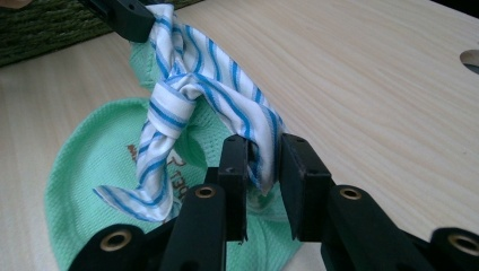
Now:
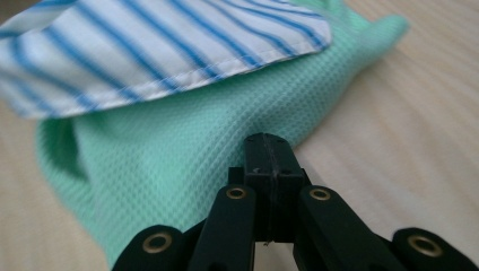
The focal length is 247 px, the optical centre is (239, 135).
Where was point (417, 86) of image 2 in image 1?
hidden
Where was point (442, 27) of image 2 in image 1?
[336, 142]
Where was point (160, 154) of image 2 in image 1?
hidden
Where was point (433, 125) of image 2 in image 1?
hidden
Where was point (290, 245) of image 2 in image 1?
on the gripper
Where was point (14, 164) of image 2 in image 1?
out of view
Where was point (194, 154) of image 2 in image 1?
hidden
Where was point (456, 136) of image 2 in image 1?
hidden
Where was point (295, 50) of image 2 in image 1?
hidden
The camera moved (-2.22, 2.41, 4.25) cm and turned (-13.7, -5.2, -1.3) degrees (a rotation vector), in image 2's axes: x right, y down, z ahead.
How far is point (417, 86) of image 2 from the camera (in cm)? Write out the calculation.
In image 1: hidden, so can't triangulate
Estimated depth: about 12.8 cm
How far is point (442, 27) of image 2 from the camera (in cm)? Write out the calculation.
In image 1: (336, 142)
Lens distortion: small
Without the rotation = (336, 142) rotated by (13.7, 5.2, 1.3) degrees = (366, 84)
Disparity in x = 366 - 442 = -76 px
Pixels from centre = 366 - 239 = 127 px
Depth = (focal length * move right - pixels from centre * move ahead) / disparity = (247 * (-2.22) - 127 * 4.25) / (-76) = (-548.34 - 539.75) / (-76) = -1088.09 / (-76) = 14.3 cm
